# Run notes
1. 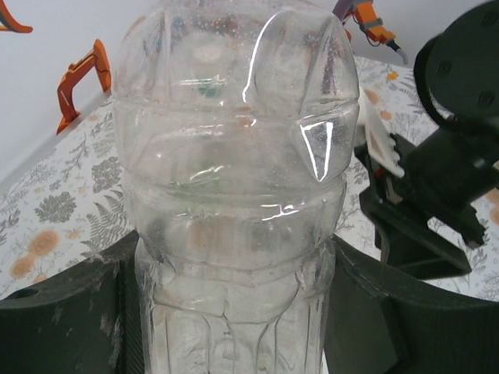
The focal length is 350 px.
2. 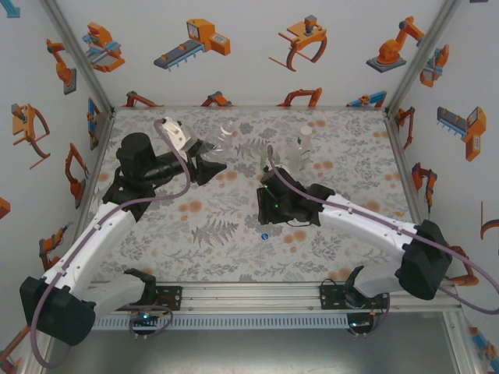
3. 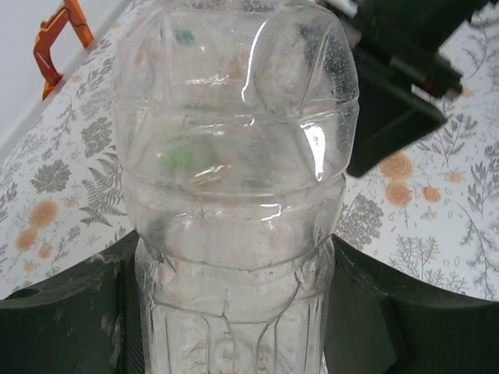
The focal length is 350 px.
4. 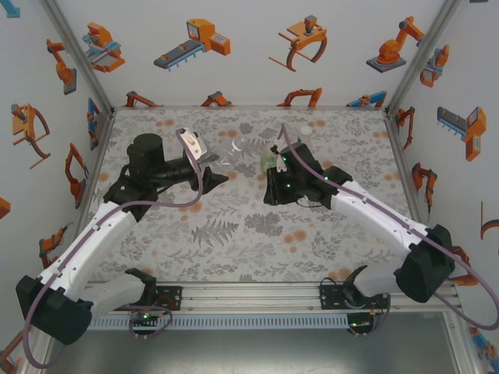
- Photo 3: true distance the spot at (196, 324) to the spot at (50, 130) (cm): 56
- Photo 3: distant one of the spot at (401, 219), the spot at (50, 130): spot at (50, 130)
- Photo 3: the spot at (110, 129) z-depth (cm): 54
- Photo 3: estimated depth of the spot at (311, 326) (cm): 11
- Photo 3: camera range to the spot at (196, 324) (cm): 10
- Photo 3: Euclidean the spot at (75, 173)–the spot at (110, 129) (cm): 9
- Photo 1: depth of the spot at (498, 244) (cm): 48
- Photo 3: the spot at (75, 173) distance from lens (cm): 51
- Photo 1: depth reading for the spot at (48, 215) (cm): 51
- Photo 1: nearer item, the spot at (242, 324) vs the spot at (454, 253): spot at (242, 324)
